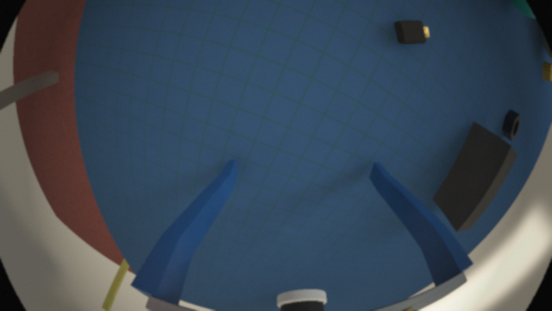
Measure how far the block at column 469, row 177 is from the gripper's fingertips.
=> 6.2 inches.
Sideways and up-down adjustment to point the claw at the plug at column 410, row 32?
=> Right by 2.2 inches and up by 3.8 inches.
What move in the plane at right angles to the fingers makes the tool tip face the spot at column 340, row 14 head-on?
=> Right by 0.5 inches and up by 3.8 inches.
